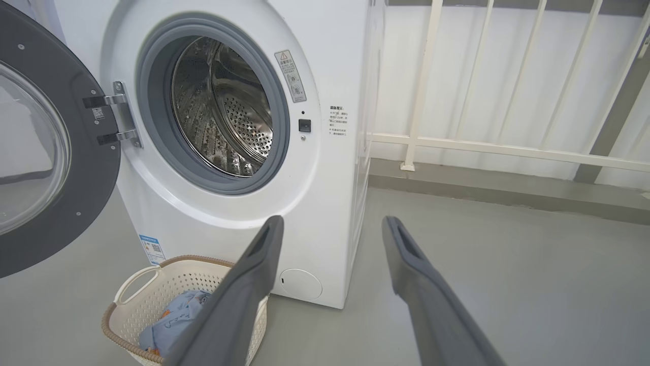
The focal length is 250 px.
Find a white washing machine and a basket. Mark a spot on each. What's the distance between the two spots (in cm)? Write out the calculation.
White washing machine: pixel (233, 82), depth ≈ 75.2 cm
Basket: pixel (190, 272), depth ≈ 60.1 cm
Difference in the image plane ≈ 52.1 cm
Depth difference = 75.2 − 60.1 = 15.1 cm
Total distance = √(difference in the image plane² + depth difference²) = √(52.1² + 15.1²) = 54.2 cm
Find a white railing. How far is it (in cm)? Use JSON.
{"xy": [414, 140], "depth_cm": 118.9}
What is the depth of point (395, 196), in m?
1.17
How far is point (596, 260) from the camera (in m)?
0.78
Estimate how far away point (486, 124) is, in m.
1.15
